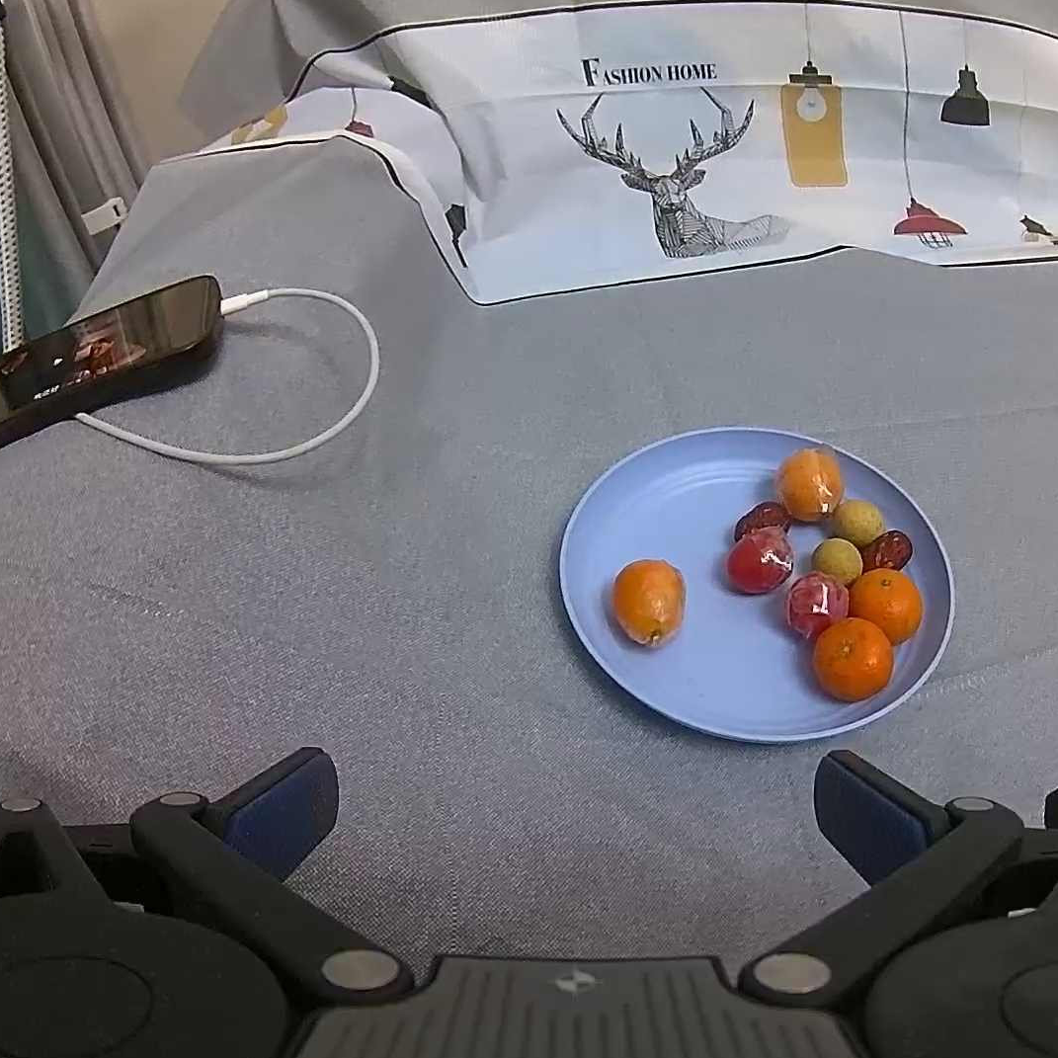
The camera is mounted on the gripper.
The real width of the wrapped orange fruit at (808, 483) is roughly 1.5 inches.
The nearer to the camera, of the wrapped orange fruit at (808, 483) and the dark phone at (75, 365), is the dark phone.
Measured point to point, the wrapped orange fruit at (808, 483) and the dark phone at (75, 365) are 14.2 inches apart.
